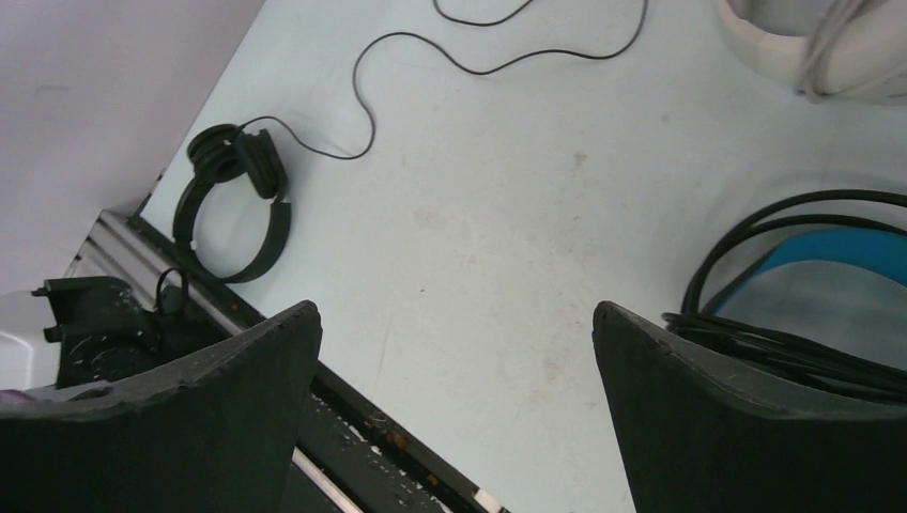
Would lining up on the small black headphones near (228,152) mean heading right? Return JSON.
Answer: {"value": false}
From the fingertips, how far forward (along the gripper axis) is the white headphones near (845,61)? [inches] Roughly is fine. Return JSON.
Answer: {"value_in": 7}
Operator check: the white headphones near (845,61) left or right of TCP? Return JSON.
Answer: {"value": "right"}
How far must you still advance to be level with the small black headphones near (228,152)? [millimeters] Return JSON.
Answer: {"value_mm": 312}
